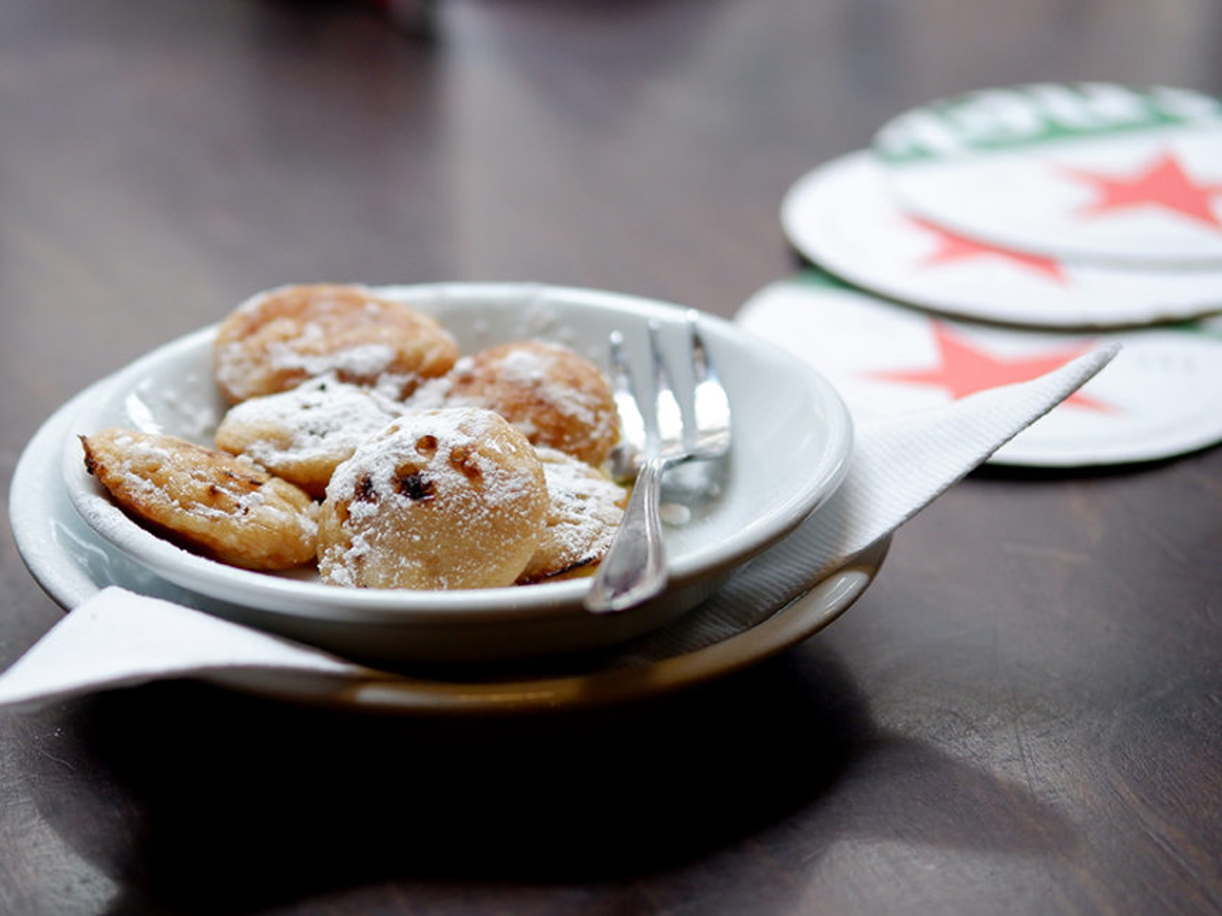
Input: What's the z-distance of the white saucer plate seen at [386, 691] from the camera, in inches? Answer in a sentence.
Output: The z-distance from the camera to the white saucer plate seen at [386, 691] is 12.6 in.
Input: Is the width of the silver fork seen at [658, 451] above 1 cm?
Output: yes
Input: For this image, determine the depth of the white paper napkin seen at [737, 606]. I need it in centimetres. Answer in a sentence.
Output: The distance from the camera to the white paper napkin seen at [737, 606] is 35.1 cm.
